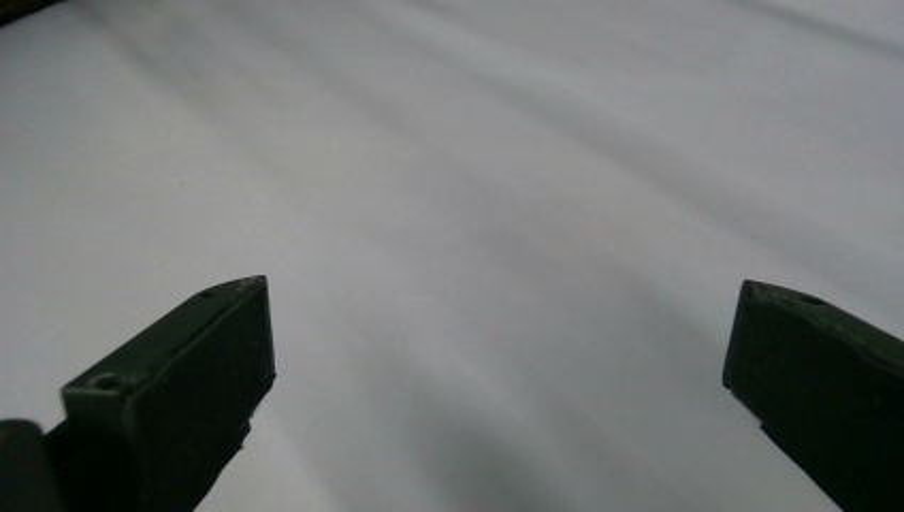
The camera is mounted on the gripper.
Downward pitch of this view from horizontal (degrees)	58
